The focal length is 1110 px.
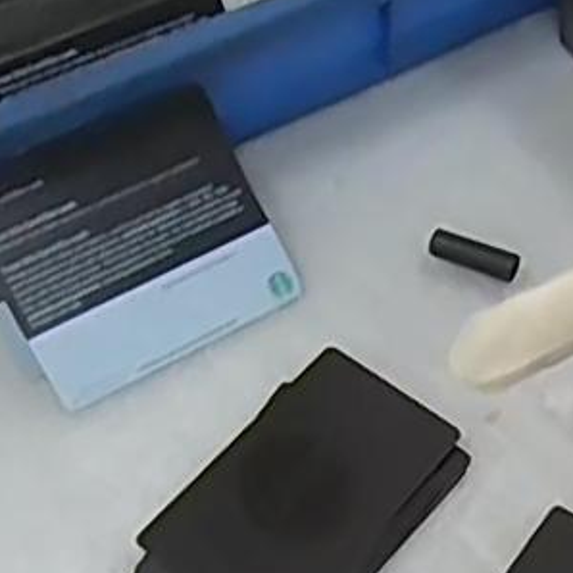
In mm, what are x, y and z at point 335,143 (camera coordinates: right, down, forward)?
(19, -53, 415)

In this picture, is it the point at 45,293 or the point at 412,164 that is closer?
the point at 45,293

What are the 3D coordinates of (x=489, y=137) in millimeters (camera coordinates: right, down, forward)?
(75, -55, 407)

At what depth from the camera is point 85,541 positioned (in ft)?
1.079

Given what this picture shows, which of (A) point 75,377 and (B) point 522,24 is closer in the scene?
(A) point 75,377

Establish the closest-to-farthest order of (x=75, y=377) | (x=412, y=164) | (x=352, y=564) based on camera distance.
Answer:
(x=352, y=564)
(x=75, y=377)
(x=412, y=164)

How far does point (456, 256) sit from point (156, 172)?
0.102 metres

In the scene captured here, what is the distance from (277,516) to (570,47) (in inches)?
8.86

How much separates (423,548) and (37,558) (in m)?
0.111

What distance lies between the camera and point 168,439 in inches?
13.62

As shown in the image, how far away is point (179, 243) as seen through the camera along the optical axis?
0.369 metres

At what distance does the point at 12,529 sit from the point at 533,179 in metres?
0.210

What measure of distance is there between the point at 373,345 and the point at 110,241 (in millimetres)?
90

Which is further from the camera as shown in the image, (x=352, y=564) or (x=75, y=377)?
(x=75, y=377)

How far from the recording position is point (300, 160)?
1.351ft

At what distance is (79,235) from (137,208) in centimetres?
2.0

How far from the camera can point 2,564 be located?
32.8cm

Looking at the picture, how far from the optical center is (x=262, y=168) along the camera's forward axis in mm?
412

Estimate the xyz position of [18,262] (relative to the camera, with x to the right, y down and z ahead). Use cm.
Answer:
(-8.2, -0.7, 35.7)

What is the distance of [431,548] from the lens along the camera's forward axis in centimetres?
31.4

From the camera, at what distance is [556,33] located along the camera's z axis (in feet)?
1.427

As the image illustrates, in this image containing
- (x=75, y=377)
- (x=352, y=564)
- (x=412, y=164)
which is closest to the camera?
(x=352, y=564)

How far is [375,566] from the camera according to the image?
0.309 metres
